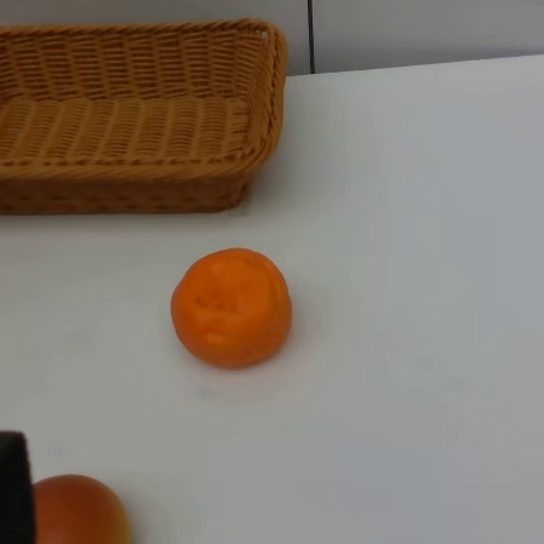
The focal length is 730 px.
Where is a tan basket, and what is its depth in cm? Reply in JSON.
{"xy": [69, 119], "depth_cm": 64.9}
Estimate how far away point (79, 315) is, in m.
0.492
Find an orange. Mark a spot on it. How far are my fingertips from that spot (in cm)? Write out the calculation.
Where the fingertips would meet: at (312, 466), depth: about 12.0 cm
Orange: at (230, 304), depth: about 42.0 cm
Forward = object depth - fingertip depth = 42.0 - 12.0 = 30.0 cm
Right of the fingertips: about -3.5 cm
Down from the fingertips: about -1.6 cm
Straight-line distance = sqrt(forward^2 + right^2 + down^2) = sqrt(30.0^2 + (-3.5)^2 + (-1.6)^2) = 30.2 cm
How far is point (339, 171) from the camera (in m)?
0.574
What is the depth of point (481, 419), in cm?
41.2
